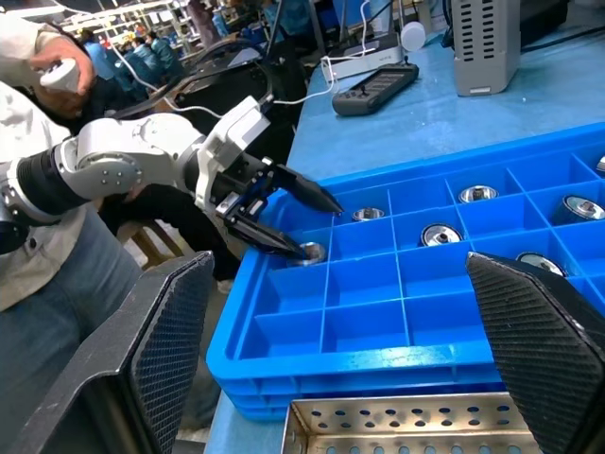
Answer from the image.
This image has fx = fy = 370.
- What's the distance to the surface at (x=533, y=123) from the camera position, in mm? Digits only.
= 480
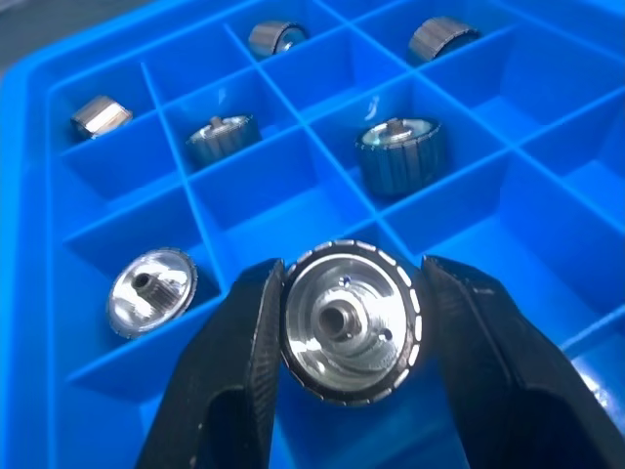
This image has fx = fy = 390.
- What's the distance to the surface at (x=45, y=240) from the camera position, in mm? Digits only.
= 130
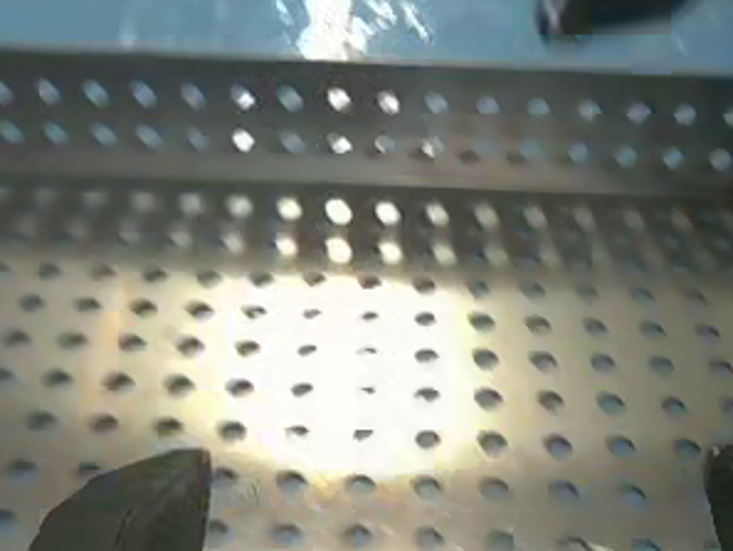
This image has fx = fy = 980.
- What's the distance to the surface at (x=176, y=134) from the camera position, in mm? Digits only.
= 292
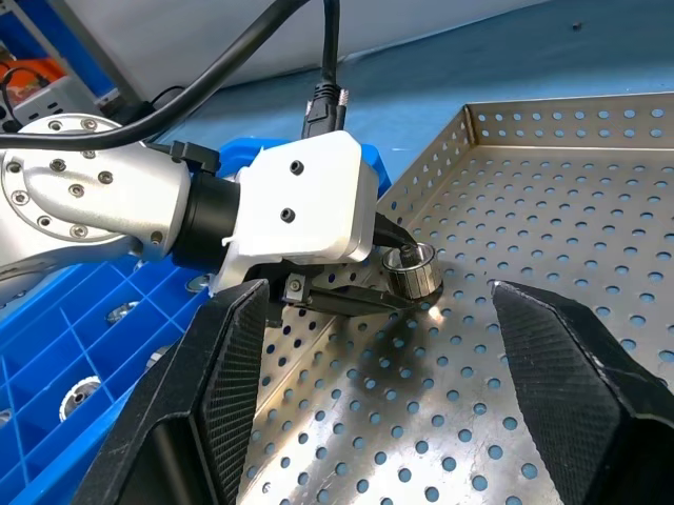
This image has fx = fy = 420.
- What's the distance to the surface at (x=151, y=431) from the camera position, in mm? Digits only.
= 57
